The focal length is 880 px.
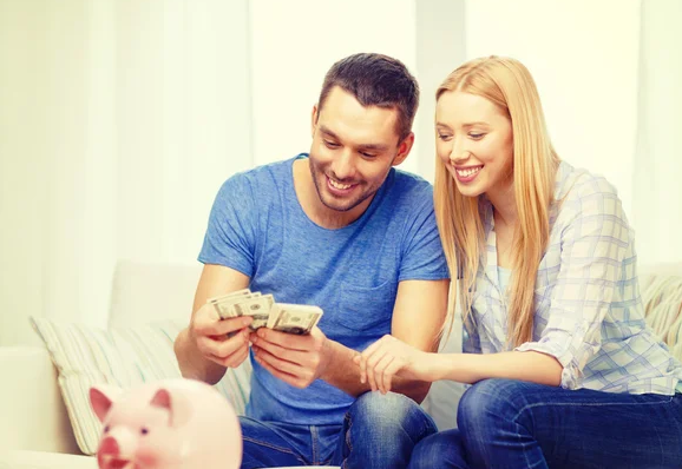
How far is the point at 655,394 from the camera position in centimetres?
176

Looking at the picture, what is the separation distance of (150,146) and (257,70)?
58 cm

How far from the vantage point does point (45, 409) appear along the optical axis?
80.0 inches

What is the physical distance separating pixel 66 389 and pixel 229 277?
17.9 inches

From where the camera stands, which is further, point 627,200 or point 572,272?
point 627,200

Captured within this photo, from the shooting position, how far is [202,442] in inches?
45.2

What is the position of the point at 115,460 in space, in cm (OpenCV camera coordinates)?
(-29, 29, 113)

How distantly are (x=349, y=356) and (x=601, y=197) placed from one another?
2.03 ft

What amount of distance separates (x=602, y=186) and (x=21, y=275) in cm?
287

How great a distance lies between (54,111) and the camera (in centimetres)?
381

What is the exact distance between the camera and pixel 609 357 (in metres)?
1.82

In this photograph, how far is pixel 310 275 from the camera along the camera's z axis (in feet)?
6.86

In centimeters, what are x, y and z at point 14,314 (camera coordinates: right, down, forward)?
(-145, 35, 392)

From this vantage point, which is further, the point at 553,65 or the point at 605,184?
the point at 553,65

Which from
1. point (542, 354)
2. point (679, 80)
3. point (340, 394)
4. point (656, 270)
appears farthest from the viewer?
point (679, 80)

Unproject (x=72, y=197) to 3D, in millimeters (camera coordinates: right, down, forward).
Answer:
(-1169, -162, 3834)

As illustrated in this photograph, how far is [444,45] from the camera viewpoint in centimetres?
348

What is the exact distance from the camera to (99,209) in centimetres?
382

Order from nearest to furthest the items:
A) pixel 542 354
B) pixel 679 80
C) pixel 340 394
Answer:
pixel 542 354 → pixel 340 394 → pixel 679 80

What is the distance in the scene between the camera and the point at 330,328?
2.08m

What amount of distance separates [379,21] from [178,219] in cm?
117

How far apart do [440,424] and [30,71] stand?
2.49m

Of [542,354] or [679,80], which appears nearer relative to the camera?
[542,354]
